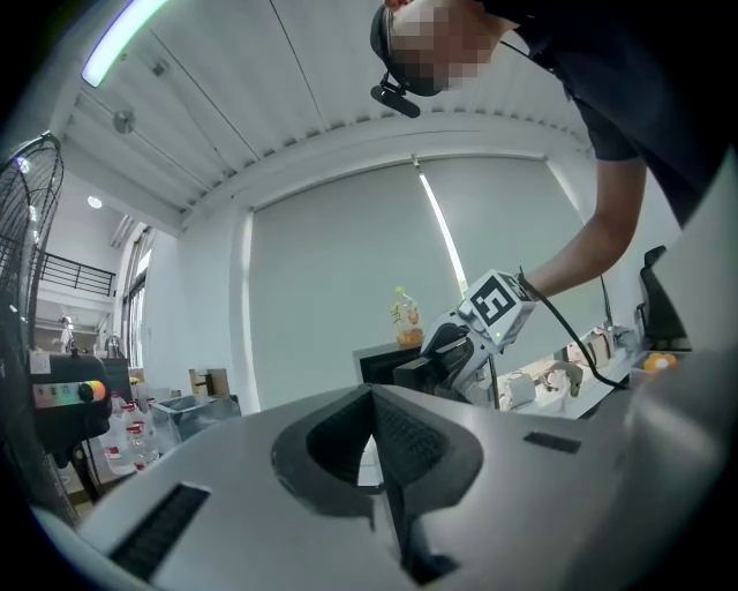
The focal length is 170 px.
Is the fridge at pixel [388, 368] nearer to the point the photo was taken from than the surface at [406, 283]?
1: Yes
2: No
1
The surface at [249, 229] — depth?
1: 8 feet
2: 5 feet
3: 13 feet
2
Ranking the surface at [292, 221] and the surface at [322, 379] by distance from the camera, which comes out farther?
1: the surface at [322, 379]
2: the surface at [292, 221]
2
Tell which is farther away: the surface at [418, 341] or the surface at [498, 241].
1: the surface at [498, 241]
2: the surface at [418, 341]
1
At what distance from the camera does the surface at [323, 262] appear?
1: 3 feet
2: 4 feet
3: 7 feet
2
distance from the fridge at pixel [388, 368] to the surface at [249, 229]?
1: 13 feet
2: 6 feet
2
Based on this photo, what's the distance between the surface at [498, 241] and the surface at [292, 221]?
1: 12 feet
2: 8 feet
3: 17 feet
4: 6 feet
4
